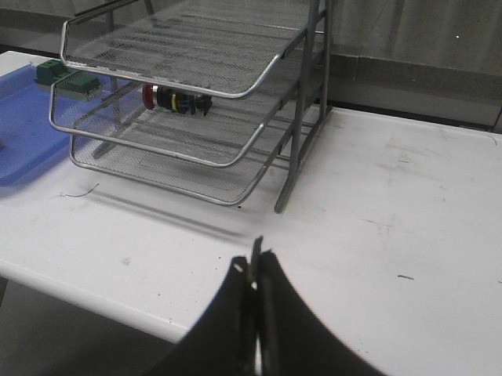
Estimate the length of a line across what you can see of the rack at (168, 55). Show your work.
Real span ~ 38.4 cm
Opposite edges: (50, 96), (326, 107)
Span in pixels = sqrt((326 - 50)**2 + (107 - 96)**2) = 276 px
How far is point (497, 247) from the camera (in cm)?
43.1
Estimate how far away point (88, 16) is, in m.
0.477
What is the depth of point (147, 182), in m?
0.448
